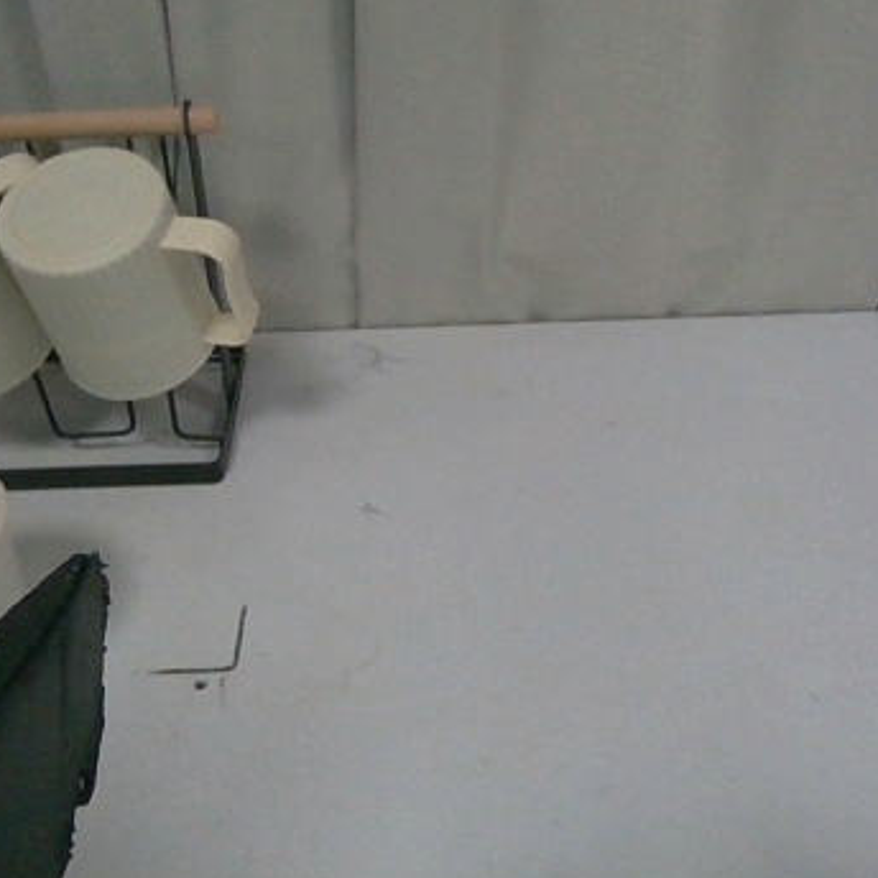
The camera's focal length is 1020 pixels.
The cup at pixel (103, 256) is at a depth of 42.0cm.
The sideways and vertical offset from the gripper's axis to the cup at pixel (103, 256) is 13.0cm left and 11.4cm down.
